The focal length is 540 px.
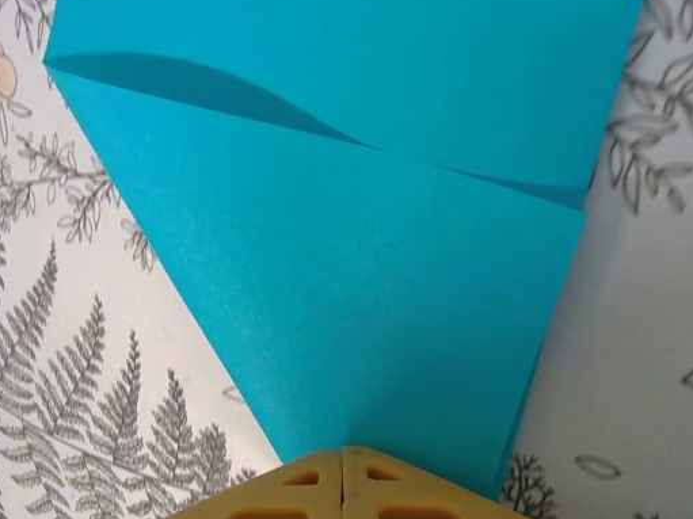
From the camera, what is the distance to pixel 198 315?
10.2cm

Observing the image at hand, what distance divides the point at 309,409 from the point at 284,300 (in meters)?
0.02

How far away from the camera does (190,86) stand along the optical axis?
9.4 centimetres

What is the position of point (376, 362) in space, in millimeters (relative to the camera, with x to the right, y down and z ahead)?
(5, 17, 86)

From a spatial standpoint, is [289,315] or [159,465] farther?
[159,465]

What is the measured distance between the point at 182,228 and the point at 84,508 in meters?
0.09

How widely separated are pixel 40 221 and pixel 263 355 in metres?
0.07

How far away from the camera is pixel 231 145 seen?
9.2 cm

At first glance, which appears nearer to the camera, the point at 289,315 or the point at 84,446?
the point at 289,315

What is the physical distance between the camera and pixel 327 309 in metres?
0.09

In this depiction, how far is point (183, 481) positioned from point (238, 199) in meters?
0.07

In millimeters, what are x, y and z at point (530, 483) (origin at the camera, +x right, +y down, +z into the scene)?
(28, 33, 78)

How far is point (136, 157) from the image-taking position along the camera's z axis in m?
0.10

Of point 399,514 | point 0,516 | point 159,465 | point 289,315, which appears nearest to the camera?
point 399,514

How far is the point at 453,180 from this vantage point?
0.251 feet

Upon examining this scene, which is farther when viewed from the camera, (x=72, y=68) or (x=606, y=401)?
(x=72, y=68)

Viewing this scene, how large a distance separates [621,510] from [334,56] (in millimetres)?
78

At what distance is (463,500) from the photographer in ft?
0.23

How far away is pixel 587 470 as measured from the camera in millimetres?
74

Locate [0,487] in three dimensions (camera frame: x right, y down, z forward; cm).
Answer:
(-10.2, 6.7, 15.3)

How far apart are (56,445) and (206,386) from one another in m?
0.06

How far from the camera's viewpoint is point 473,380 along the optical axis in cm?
7.9

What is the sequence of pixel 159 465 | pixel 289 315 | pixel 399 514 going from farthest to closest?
pixel 159 465, pixel 289 315, pixel 399 514
